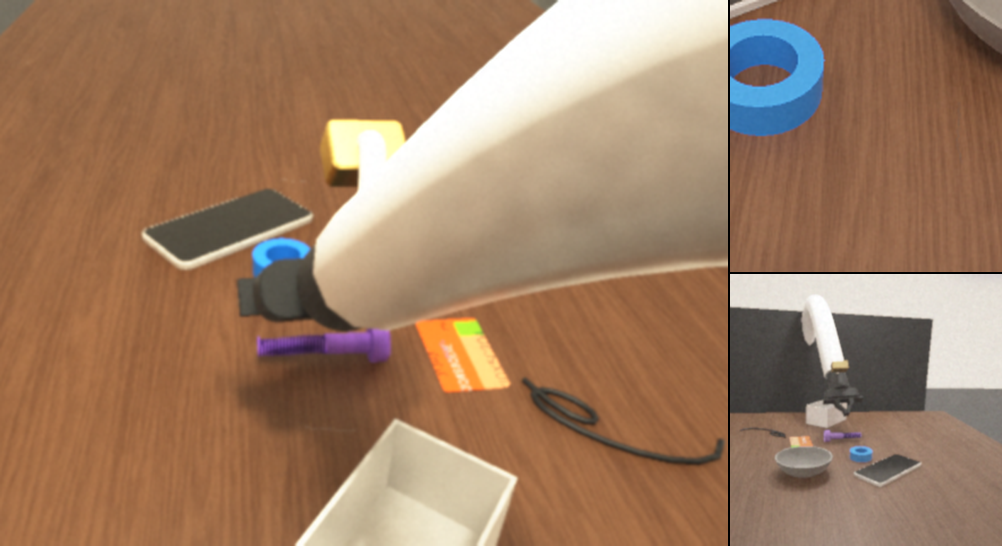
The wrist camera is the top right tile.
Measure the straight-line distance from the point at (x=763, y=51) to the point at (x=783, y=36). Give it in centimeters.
1.4 cm
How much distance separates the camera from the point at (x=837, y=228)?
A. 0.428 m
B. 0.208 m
B.
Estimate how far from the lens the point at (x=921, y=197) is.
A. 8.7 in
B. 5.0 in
A.
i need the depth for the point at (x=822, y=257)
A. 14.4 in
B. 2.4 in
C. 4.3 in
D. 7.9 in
D.
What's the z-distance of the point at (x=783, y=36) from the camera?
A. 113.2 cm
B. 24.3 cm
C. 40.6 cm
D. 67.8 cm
B.
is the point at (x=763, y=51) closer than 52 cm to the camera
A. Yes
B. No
A.
